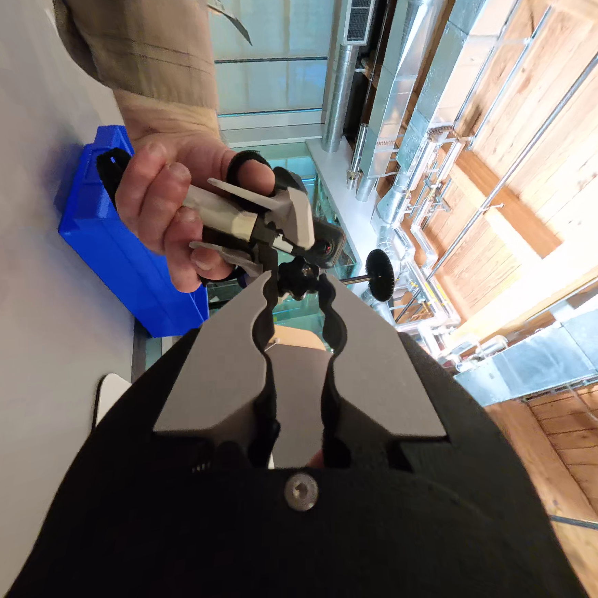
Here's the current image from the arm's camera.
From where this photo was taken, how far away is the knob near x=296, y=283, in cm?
14.0 cm from the camera.
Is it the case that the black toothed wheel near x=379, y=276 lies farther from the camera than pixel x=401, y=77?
no
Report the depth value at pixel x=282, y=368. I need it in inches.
Roughly 16.9 in.
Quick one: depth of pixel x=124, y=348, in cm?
I'd estimate 40.3 cm.
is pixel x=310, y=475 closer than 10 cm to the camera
yes
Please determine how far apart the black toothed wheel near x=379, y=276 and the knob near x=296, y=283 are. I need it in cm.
My estimate is 204.0 cm.
